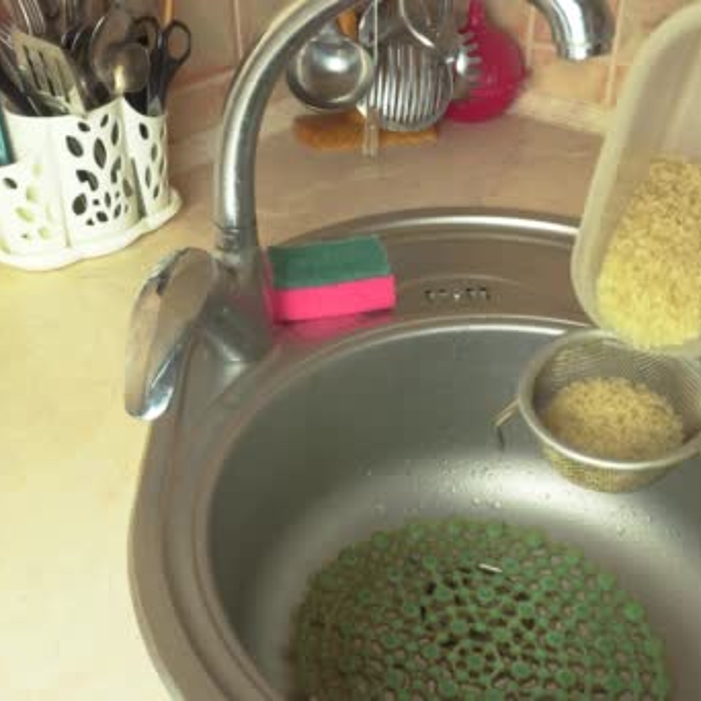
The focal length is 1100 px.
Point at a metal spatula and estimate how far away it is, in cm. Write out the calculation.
Pixel: (50, 74)
Edges: (13, 33), (85, 113)
Apparent span = sqrt((85 - 13)**2 + (113 - 33)**2) = 108 px
Physical span ~ 8.9 cm
Depth = focal length * physical span / apparent span = 1100 * 8.9 / 108 = 90.6 cm
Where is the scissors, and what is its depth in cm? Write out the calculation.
Pixel: (160, 60)
Edges: (150, 115), (171, 21)
Apparent span = sqrt((171 - 150)**2 + (115 - 21)**2) = 96 px
Physical span ~ 8.7 cm
Depth = focal length * physical span / apparent span = 1100 * 8.7 / 96 = 99.7 cm
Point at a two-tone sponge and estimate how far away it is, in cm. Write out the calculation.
Pixel: (331, 279)
Edges: (271, 283), (390, 273)
Apparent span = sqrt((390 - 271)**2 + (283 - 273)**2) = 119 px
Physical span ~ 10.2 cm
Depth = focal length * physical span / apparent span = 1100 * 10.2 / 119 = 94.3 cm
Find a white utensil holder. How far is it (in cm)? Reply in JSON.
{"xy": [78, 185], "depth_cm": 97.5}
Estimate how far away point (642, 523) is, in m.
0.953
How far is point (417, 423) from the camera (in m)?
0.987
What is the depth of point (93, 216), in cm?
100.6
